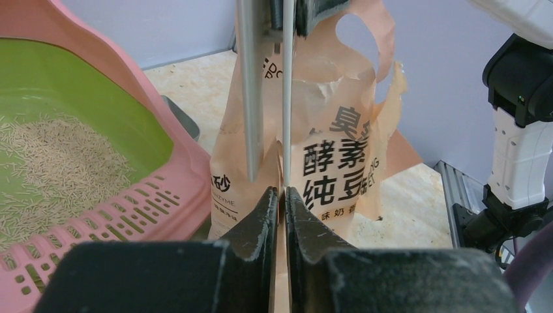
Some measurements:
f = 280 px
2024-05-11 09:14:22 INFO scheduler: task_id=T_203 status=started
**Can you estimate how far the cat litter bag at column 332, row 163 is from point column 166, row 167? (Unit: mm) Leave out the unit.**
192

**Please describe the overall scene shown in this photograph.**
A peach-coloured bag with black Chinese lettering stands on a light surface, with silver metal bars in front of it. To the left is a pink container with a green interior holding a pale granular material. Black gripper fingers appear at the bottom, and white and black mechanical parts are visible on the right.

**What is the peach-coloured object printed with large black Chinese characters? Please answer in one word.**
Bag

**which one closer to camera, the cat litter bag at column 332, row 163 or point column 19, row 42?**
cat litter bag at column 332, row 163

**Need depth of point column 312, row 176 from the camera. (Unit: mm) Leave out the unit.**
166

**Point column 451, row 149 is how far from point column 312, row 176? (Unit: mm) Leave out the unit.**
805

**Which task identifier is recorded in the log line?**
The recorded task identifier is T_203.

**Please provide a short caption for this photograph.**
Robot workspace with printed bag and pink container

